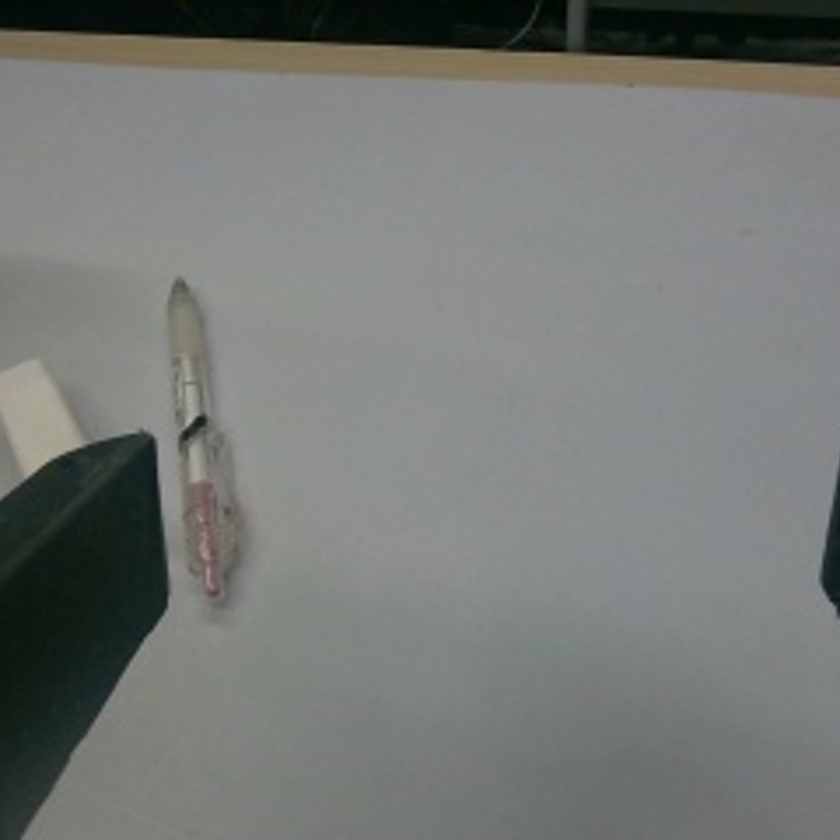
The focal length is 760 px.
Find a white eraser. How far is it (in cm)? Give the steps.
Location: (43, 432)
Edge pixels: (4, 429), (59, 399)
Size in pixels = sqrt((59 - 4)^2 + (429 - 399)^2) = 63 px
Real size: about 1.8 cm
Depth = focal length * real size / size in pixels = 760 * 1.8 / 63 = 21.7 cm
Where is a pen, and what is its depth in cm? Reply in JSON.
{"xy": [208, 509], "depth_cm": 21.7}
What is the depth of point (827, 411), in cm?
22.7
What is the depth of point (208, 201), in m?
0.348
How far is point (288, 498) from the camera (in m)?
0.223
